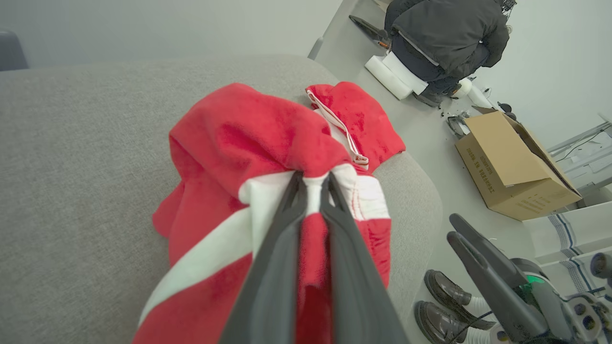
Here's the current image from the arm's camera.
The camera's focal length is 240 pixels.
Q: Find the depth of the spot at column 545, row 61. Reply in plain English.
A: The camera is separated from the spot at column 545, row 61 by 7.1 ft.
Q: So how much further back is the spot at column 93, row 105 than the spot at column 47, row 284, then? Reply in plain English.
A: Behind the spot at column 47, row 284, at a greater camera distance, sits the spot at column 93, row 105, by 0.3 ft.
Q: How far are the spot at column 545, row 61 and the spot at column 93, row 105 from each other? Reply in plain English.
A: As the crow flies, the spot at column 545, row 61 to the spot at column 93, row 105 is 11.0 ft.
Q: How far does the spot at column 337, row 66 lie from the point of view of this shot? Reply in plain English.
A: The spot at column 337, row 66 has a depth from the camera of 5.2 ft.
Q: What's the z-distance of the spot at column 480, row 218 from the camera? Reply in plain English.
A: The distance from the camera to the spot at column 480, row 218 is 4.1 ft.
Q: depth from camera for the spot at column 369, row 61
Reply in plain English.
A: The spot at column 369, row 61 has a depth from the camera of 5.7 ft.
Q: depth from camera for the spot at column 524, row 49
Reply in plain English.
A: In this image, the depth of the spot at column 524, row 49 is roughly 7.4 ft.
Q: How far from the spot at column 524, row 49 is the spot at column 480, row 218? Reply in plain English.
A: The distance of the spot at column 480, row 218 from the spot at column 524, row 49 is about 7.1 ft.
